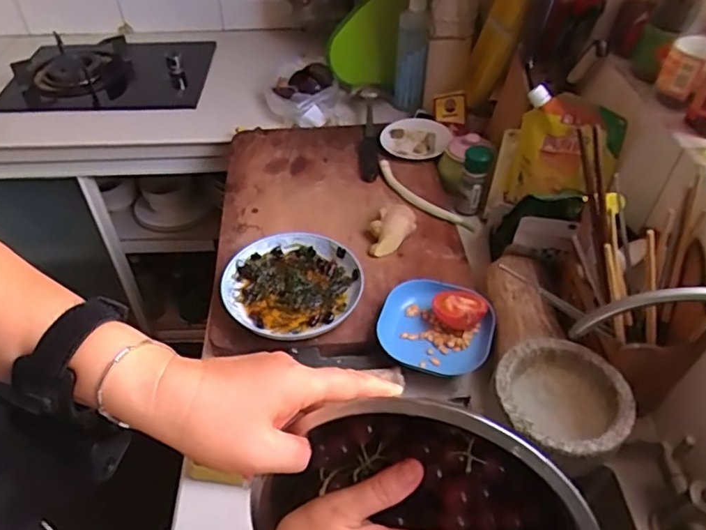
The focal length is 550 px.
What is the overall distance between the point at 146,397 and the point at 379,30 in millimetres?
1023

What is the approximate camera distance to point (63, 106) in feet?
3.883

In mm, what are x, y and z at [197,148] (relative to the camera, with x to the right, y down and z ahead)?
(-308, -229, 1069)

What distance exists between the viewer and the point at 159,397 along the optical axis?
0.284 m

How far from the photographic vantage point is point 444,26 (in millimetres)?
949

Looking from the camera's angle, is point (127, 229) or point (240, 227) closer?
point (240, 227)

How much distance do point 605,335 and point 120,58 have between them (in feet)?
3.971

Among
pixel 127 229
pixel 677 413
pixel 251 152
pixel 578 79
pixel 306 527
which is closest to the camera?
pixel 306 527

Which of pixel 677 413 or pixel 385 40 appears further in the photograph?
pixel 385 40

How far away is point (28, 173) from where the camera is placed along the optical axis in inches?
44.07

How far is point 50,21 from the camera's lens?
4.506 feet

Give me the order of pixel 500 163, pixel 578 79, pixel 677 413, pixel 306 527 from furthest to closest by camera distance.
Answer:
pixel 500 163
pixel 578 79
pixel 677 413
pixel 306 527

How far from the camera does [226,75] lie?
1295 millimetres

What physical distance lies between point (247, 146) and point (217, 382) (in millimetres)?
731

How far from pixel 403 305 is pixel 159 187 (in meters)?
0.871

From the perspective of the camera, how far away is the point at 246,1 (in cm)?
132.1

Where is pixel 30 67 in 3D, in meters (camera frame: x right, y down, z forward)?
(-0.722, -0.442, 1.192)

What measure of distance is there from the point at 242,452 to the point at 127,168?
993mm

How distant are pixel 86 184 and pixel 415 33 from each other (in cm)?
73.5

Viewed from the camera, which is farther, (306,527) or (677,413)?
(677,413)

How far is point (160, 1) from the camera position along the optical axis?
1493 millimetres

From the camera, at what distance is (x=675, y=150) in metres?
0.566

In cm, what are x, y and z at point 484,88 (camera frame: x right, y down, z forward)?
(23.4, -31.6, 99.4)
